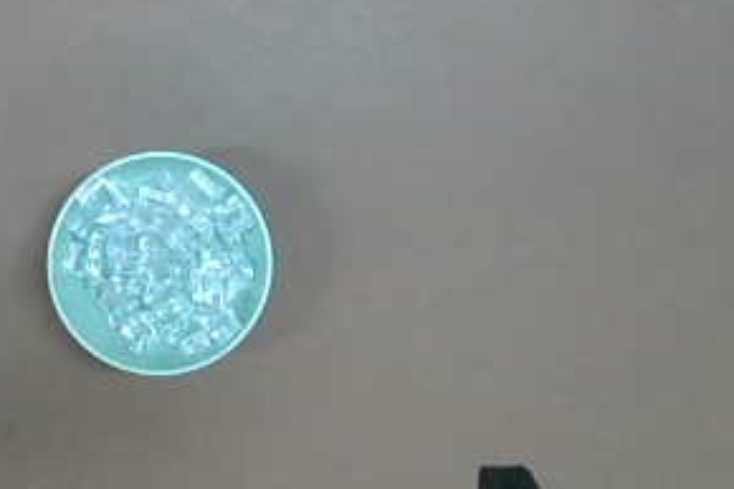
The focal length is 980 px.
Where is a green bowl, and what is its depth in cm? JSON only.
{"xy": [79, 310], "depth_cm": 59.6}
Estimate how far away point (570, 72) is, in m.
0.658
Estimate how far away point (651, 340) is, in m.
0.665
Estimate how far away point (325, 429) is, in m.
0.647
